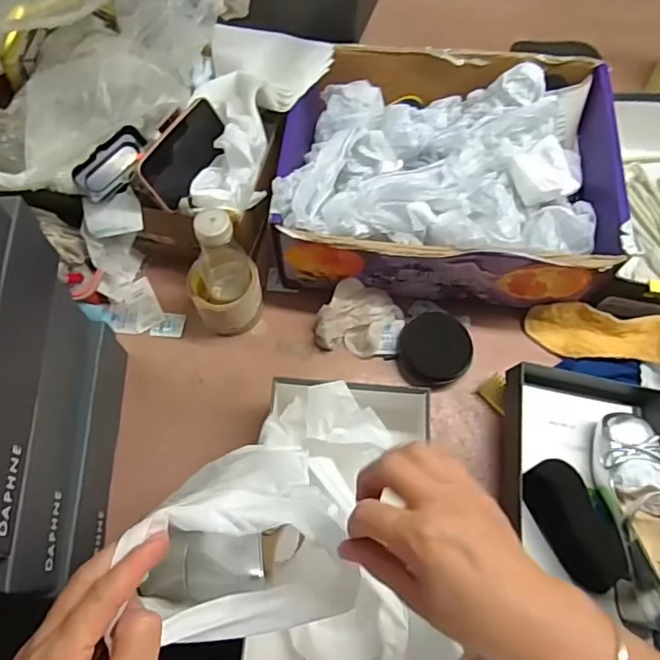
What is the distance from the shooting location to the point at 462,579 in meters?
0.283

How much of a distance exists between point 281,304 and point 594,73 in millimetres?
510

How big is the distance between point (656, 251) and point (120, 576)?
0.772 m

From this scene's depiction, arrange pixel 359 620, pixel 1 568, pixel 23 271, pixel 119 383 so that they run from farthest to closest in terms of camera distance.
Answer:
1. pixel 119 383
2. pixel 359 620
3. pixel 23 271
4. pixel 1 568

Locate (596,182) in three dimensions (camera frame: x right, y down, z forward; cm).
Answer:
(32.7, -18.3, 68.8)

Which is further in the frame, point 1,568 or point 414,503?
point 1,568

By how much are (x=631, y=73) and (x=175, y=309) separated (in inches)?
37.21

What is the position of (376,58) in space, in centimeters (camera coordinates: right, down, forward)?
(6.3, -38.1, 76.4)

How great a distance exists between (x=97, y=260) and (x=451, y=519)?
0.590 metres

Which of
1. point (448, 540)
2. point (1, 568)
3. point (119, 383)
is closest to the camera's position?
point (448, 540)

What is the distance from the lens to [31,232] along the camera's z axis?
492 millimetres

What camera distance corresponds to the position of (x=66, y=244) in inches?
28.09

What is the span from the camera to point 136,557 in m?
0.278

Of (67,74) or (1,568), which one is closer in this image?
(1,568)

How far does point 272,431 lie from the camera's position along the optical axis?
580 mm

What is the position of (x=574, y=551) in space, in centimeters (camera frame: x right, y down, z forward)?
(24.5, 22.5, 56.1)

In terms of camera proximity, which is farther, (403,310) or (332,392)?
(403,310)

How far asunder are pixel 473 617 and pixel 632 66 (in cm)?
110.5

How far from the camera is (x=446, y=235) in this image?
2.122 ft

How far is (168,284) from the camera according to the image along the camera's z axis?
75.5 centimetres

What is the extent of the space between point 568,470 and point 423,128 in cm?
44.3

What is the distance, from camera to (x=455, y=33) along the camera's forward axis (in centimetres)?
108.4

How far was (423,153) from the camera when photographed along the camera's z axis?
0.731 meters
